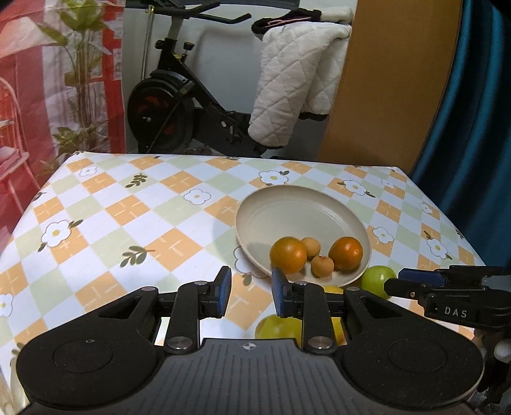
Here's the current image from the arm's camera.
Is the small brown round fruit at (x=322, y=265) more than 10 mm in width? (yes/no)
yes
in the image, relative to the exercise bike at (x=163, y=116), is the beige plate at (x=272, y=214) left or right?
right
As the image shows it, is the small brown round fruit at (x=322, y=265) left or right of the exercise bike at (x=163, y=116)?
right
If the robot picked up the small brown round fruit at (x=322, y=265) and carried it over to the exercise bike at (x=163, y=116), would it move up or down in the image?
up
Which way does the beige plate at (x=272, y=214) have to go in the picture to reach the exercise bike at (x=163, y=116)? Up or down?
up
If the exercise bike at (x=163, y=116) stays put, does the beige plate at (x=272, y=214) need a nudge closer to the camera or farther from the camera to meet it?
farther
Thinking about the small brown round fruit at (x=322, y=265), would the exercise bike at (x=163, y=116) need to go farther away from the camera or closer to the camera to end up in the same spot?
closer
